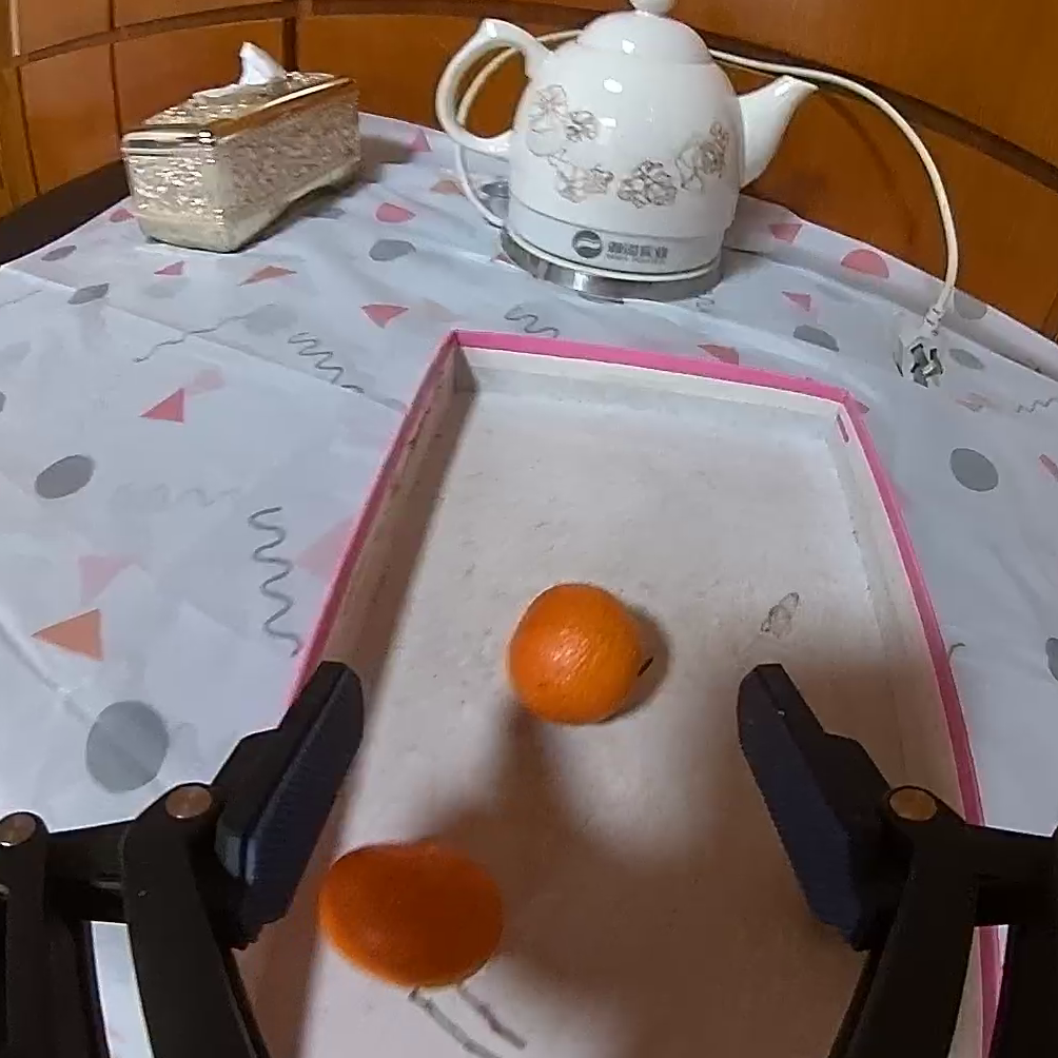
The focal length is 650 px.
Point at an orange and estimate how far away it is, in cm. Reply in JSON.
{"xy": [573, 653], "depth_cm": 16.1}
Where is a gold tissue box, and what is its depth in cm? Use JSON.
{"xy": [228, 158], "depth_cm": 34.7}
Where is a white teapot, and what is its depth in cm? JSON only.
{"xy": [632, 144], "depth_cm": 31.1}
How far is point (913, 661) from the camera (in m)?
0.19
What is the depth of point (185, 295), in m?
0.34
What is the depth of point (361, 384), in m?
0.29
